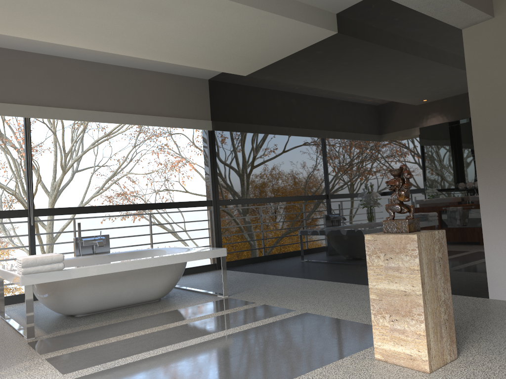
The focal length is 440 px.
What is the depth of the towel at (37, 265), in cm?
360.6
